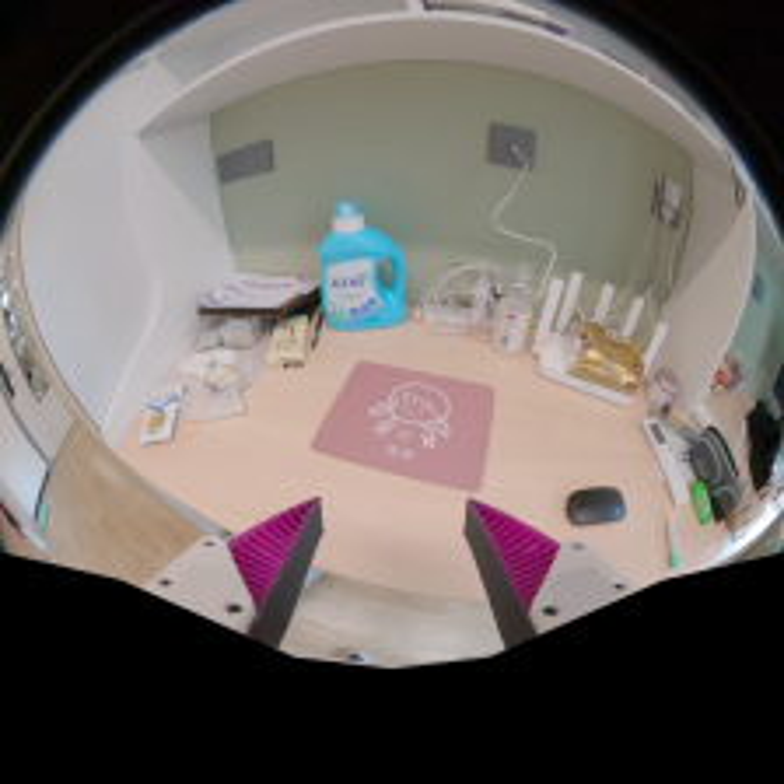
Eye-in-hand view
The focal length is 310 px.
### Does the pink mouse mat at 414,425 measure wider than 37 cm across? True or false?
false

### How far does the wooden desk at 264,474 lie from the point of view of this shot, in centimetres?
42.5 cm

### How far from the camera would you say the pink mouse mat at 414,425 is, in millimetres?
482 mm

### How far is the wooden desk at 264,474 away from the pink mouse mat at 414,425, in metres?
0.248 m

